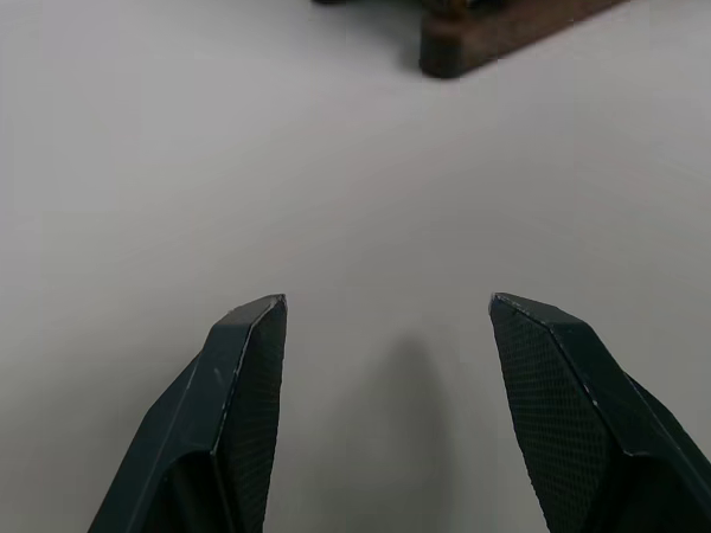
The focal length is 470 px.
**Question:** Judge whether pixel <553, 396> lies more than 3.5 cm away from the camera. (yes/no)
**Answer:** Yes

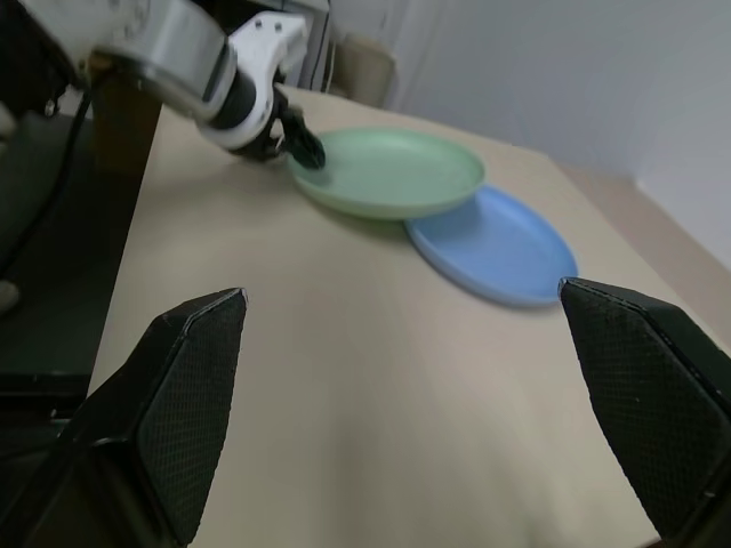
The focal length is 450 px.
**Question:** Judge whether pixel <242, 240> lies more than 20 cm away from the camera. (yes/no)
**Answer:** Yes

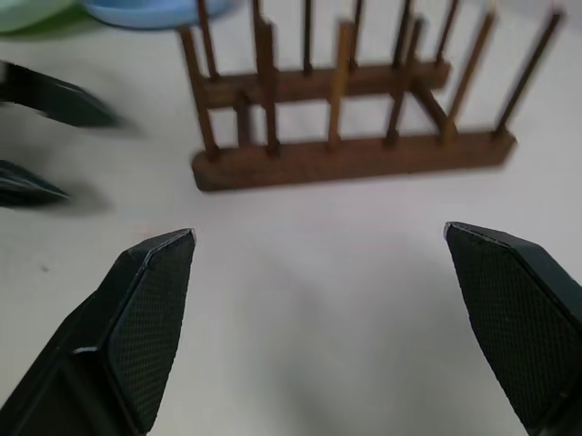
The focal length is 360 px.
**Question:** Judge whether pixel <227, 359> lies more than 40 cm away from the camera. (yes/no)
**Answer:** No

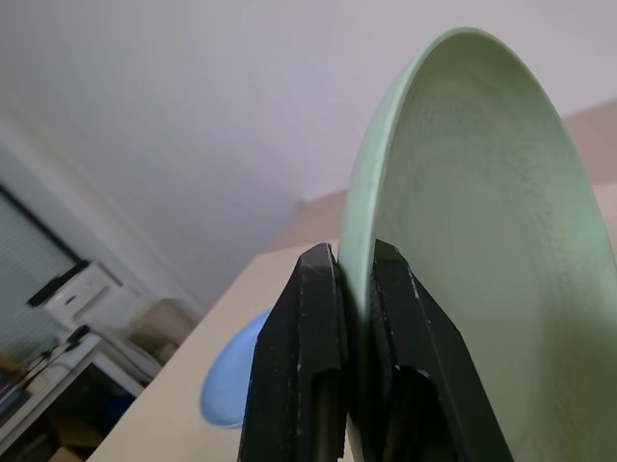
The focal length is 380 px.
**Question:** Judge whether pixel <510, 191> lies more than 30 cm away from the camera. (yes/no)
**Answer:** No

